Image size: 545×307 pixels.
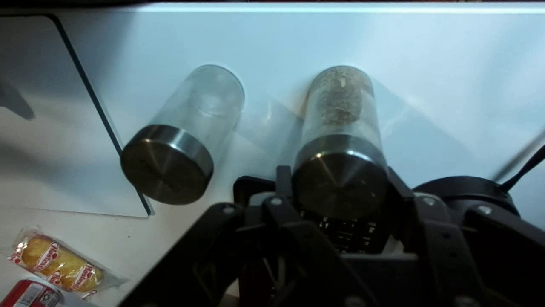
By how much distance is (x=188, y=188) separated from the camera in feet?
0.523

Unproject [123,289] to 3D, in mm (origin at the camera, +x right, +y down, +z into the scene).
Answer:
(-225, 201, 465)

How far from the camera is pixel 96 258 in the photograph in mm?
414

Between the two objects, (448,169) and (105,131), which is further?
(105,131)

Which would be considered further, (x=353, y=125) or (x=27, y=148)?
(x=27, y=148)

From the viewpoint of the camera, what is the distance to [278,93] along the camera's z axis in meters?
0.218

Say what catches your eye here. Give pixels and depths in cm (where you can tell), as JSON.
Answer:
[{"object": "black-edged white panel", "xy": [64, 149], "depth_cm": 28.3}, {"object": "similar glass jar", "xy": [213, 98]}, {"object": "black keypad", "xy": [344, 236], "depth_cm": 26.7}, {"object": "white table", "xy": [264, 38], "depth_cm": 19.6}, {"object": "steel lid", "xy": [340, 183], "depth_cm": 13.9}, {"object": "red can", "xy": [32, 294], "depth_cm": 46.8}]

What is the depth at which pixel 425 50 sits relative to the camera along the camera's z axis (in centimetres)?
18.6

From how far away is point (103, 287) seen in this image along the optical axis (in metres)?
0.433

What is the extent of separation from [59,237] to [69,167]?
151 millimetres

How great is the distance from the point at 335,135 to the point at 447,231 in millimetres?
61

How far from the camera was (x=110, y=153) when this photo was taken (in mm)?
278

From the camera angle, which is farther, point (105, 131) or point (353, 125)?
point (105, 131)

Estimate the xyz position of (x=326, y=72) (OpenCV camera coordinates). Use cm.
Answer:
(3.3, -5.2, 19.7)

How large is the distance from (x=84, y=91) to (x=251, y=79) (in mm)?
132

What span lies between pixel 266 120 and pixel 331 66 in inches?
2.44

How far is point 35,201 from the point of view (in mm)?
343

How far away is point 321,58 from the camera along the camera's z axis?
7.80 inches
